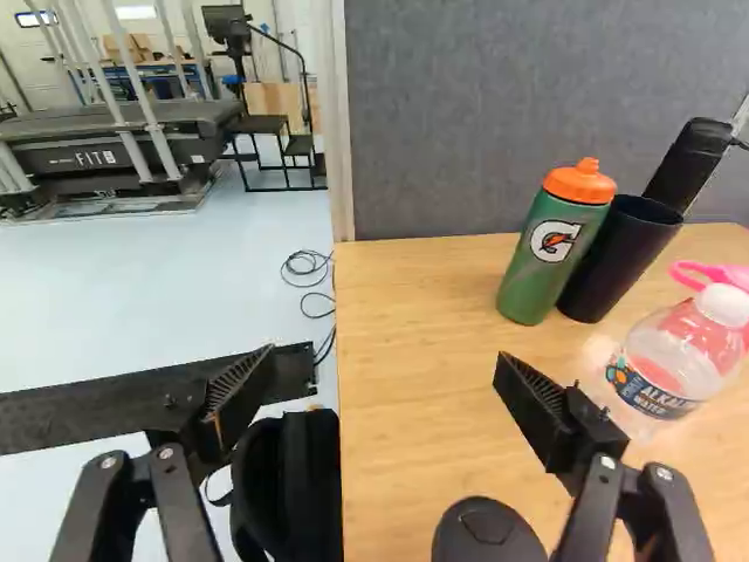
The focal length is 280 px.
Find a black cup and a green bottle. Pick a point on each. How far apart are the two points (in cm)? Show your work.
Black cup: pixel (638, 227), depth ≈ 31.6 cm
Green bottle: pixel (570, 207), depth ≈ 30.0 cm
Gap in the image plane ≈ 9.2 cm
Depth gap = 31.6 - 30.0 = 1.6 cm
Distance = √(gap in the image plane² + depth gap²) = √(9.2² + 1.6²) = 9.3 cm
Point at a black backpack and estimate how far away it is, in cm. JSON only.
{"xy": [287, 457], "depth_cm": 52.8}
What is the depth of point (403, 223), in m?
0.598
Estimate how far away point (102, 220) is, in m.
2.056
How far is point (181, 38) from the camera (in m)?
3.775
